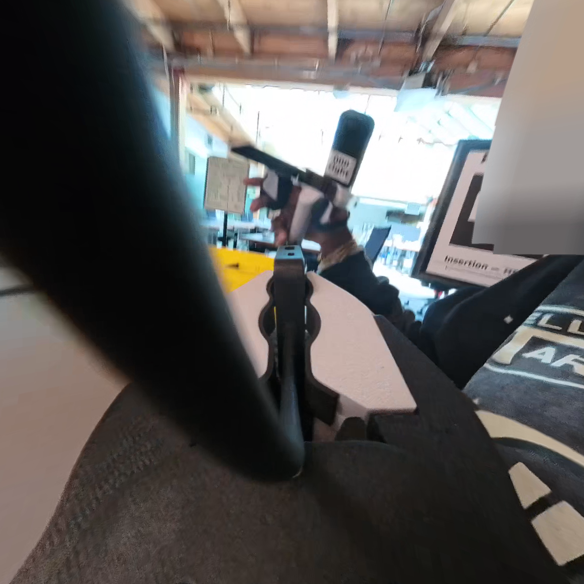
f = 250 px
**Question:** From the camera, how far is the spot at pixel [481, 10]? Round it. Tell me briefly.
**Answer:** About 2.8 meters from the camera.

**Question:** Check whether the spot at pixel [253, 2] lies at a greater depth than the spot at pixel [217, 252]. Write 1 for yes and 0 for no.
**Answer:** 1

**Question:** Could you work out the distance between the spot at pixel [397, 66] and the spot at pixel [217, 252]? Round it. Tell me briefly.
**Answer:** Roughly 4.5 meters.

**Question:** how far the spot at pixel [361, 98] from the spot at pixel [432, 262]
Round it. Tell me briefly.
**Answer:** Roughly 4.9 meters in a straight line.

